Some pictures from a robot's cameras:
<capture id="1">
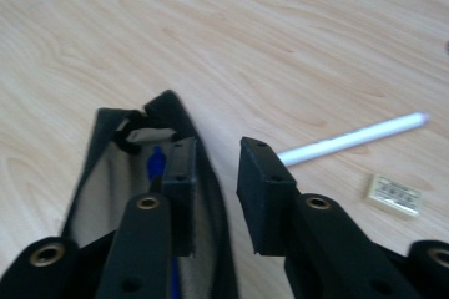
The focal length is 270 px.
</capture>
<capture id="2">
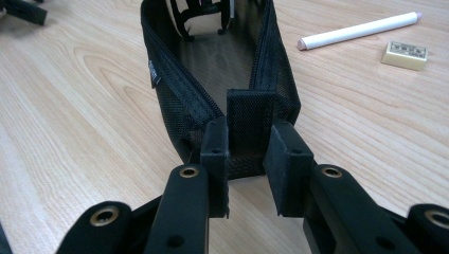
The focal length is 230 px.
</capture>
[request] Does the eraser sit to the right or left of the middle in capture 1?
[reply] right
